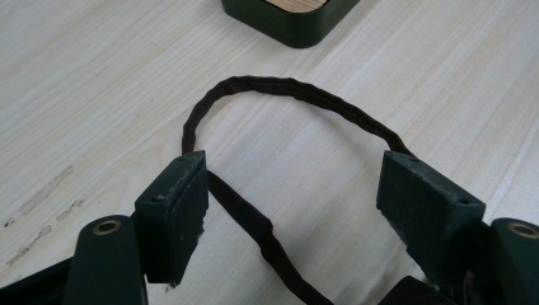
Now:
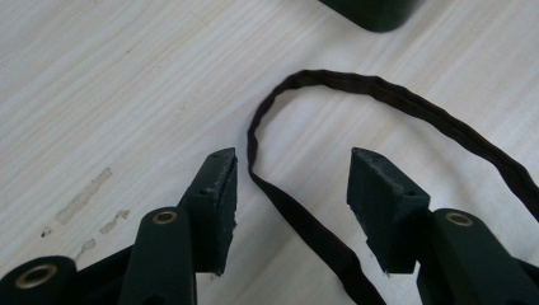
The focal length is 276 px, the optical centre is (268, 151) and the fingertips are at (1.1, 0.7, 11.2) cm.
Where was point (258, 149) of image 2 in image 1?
[196, 143]
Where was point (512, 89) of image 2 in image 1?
[408, 85]
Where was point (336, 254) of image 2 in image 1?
[254, 223]
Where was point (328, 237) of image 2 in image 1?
[247, 207]
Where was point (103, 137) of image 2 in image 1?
[69, 141]
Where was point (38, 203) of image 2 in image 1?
[6, 198]
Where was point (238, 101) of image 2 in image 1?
[184, 106]
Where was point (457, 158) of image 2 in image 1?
[361, 141]
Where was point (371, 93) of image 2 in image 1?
[292, 94]
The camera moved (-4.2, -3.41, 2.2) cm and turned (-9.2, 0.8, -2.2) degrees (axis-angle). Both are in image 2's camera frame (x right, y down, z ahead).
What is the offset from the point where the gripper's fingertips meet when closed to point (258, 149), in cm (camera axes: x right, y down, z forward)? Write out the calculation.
Same point in image 1: (196, 143)
Lens distortion: small
With the camera's turn undone = (196, 143) rotated by (9.2, -0.8, 2.2) degrees = (192, 95)
Parallax in x = 192 − 258 = -66 px
Pixels from centre = 192 − 268 = -76 px
Depth = (focal length × move right − pixels from centre × move ahead) ÷ parallax = (276 × (-4.2) − (-76) × 2.2) ÷ (-66) = (-1159.2 − (-167.2)) ÷ (-66) = -992 ÷ (-66) = 15.0 cm
Right of the camera = (x − centre x) × depth ÷ focal length = (258 − 268) × 15.0 ÷ 276 = -0.5 cm
Down from the camera = (y − centre y) × depth ÷ focal length = (149 − 151) × 15.0 ÷ 276 = -0.1 cm
Offset = (right, down, depth) − fingertips = (-0.5, -0.1, 15.0) − (1.1, 0.7, 11.2) = (-1.6, -0.8, 3.8) cm
Would the fingertips close on that exact spot? no
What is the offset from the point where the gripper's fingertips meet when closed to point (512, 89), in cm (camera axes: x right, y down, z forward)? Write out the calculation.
Same point in image 1: (408, 85)
Lens distortion: small
With the camera's turn undone = (408, 85) rotated by (9.2, -0.8, 2.2) degrees = (414, 42)
Parallax in x = 414 − 512 = -98 px
Pixels from centre = 414 − 268 = 146 px
Depth = (focal length × move right − pixels from centre × move ahead) ÷ parallax = (276 × (-4.2) − 146 × 2.2) ÷ (-98) = (-1159.2 − 321.2) ÷ (-98) = -1480.4 ÷ (-98) = 15.1 cm
Right of the camera ≈ 13.5 cm
Down from the camera ≈ -3.5 cm
Offset = (right, down, depth) − fingertips = (13.5, -3.5, 15.1) − (1.1, 0.7, 11.2) = (12.4, -4.2, 3.9) cm
Would the fingertips close on that exact spot? no
